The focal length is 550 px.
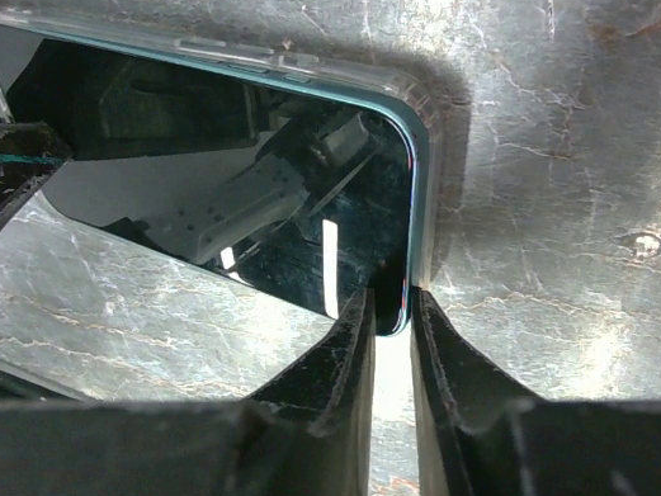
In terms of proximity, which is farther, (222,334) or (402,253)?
(222,334)

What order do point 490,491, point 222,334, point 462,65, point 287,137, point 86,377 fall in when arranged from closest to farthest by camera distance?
point 490,491 < point 462,65 < point 287,137 < point 222,334 < point 86,377

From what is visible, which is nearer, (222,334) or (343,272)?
(343,272)

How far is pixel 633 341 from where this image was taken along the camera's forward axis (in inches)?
5.65

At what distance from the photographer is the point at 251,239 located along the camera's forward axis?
175 mm

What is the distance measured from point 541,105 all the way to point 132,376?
243 mm

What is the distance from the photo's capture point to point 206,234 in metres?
0.185

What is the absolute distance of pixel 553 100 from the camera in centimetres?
11.8

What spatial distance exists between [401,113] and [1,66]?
13.3 cm

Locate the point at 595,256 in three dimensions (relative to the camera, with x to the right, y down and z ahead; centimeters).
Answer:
(6.9, 0.2, 13.5)

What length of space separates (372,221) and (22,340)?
258mm

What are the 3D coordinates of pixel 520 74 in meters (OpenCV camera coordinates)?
(0.043, -0.039, 0.118)

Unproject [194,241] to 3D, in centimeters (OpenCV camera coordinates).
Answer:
(-4.5, -0.2, 19.1)

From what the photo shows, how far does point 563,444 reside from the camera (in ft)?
0.102

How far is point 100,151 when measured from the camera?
0.611 ft

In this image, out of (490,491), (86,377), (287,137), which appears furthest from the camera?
(86,377)

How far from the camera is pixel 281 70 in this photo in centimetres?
13.8

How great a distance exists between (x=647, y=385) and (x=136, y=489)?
15.7 centimetres

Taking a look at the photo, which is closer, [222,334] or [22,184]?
[22,184]

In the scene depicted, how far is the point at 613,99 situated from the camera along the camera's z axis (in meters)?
0.111

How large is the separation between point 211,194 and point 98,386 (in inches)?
7.50

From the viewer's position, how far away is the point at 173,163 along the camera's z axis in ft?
0.567

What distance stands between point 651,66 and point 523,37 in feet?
0.089
